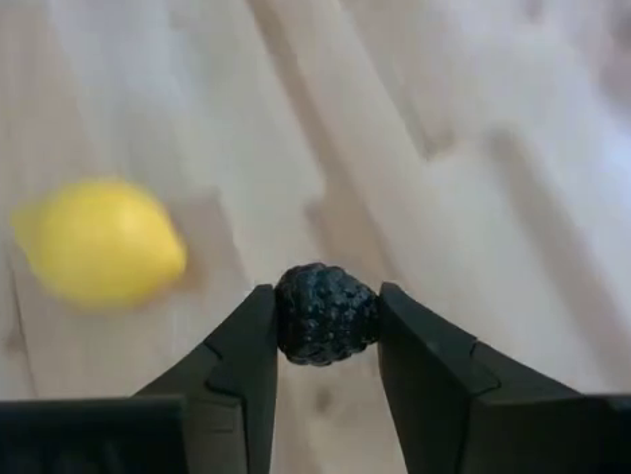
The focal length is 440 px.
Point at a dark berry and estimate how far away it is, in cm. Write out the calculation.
Pixel: (326, 313)
Opposite edges: (327, 265), (327, 365)
Apparent size = 365 - 265 = 100 px
Physical size ≈ 2.3 cm
Depth = focal length · physical size / apparent size = 440 · 2.3 / 100 = 10.1 cm
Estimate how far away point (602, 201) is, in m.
0.183
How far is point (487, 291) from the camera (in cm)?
17.4
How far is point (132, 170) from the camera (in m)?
0.189
